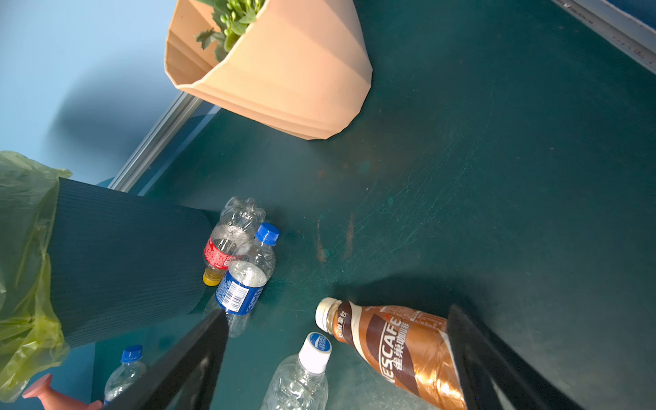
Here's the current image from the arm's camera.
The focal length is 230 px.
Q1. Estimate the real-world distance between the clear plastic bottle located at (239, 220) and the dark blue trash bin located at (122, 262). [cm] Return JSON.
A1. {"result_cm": 16.4}

